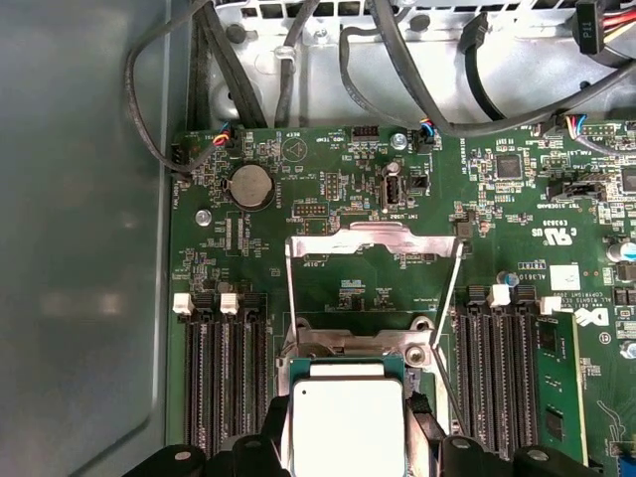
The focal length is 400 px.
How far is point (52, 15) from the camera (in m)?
0.115
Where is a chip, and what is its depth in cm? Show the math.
Position in the image: (509, 163)
Edges: (496, 168), (520, 166)
Span in pixels = √((520 - 496)² + (168 - 166)²) = 24 px
Physical span ≈ 1.2 cm
Distance = focal length · physical span / span in pixels = 400 · 1.2 / 24 = 20.0 cm
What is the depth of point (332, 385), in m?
0.139
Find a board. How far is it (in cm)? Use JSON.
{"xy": [495, 191], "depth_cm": 18.5}
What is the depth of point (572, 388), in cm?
14.6
